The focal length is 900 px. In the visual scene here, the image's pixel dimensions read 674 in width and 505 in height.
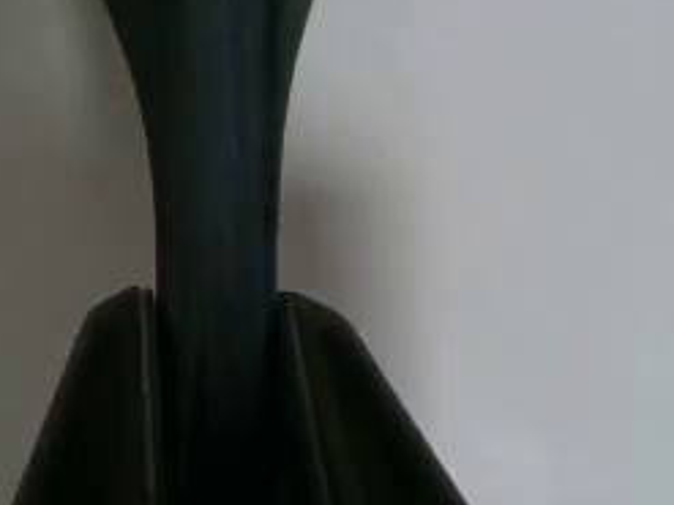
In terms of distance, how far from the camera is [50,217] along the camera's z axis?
16.2 cm

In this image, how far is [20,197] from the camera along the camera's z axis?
0.529ft

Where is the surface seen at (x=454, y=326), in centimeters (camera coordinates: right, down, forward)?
(2.0, 1.4, 16.9)

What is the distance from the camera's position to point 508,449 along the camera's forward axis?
0.174 m

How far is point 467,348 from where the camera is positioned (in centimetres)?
16.9

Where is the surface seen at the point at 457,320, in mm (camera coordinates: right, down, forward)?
(21, 13, 169)

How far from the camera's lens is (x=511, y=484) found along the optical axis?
175 mm

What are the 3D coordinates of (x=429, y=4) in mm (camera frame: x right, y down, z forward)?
(14, -42, 161)

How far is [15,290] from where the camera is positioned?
0.529 feet

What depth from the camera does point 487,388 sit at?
17.1 centimetres

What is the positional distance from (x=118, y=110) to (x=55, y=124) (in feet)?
0.039

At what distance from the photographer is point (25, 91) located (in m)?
0.160

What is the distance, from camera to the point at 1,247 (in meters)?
0.161
